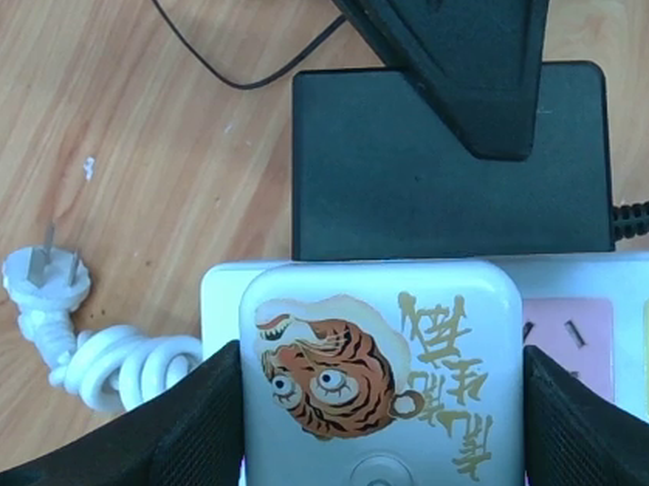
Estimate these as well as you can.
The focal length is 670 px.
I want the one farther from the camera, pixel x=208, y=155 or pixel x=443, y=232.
pixel x=208, y=155
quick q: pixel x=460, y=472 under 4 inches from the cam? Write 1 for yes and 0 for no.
0
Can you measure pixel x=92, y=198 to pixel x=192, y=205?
1.9 inches
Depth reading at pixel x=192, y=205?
11.2 inches
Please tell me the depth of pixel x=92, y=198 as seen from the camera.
11.8 inches
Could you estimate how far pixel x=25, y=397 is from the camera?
11.3 inches
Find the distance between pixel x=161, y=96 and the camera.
11.9 inches
